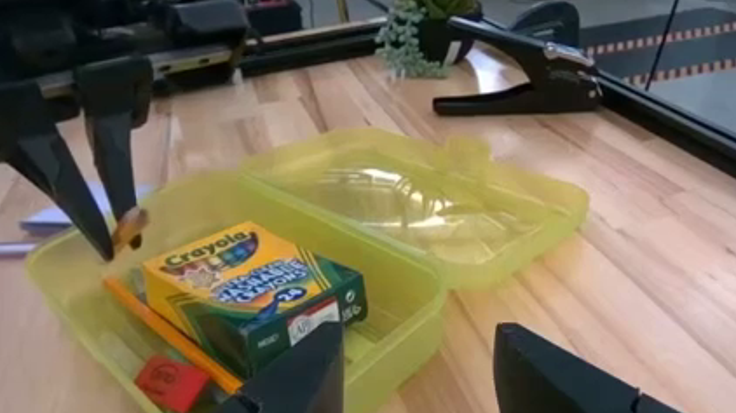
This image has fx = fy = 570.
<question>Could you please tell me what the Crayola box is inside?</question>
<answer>The Crayola box is inside an open, translucent yellow-green plastic case.</answer>
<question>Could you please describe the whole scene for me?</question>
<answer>A black gripper is reaching over an open yellow-green plastic case on a wooden tabletop. The case holds a box of Crayola washable crayons, a long orange item like a pencil and a small red block. A black hand tool that looks like a stapler and a potted plant are towards the back of the table.</answer>
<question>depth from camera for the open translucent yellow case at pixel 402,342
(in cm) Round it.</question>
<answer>24 cm</answer>
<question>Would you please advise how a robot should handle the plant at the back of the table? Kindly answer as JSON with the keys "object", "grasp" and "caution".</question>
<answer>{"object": "plant in a dark pot", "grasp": "hold the pot firmly by its sides and keep it upright", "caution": "avoid squeezing or pulling the trailing leaves"}</answer>
